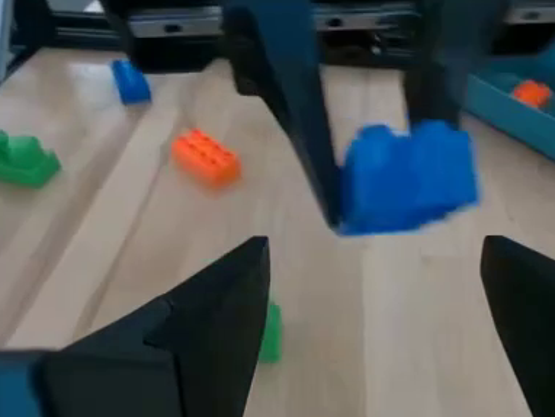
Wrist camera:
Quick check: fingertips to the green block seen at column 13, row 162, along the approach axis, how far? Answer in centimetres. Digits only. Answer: 28.3
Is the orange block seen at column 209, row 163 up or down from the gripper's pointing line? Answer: down
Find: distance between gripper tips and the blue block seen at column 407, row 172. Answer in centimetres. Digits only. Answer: 3.2
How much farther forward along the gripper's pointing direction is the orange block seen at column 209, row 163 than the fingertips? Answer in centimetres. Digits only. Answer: 29.6
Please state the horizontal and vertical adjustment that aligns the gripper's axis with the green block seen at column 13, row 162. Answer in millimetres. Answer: 284 left, 75 down
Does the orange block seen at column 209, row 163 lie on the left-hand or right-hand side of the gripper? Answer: left
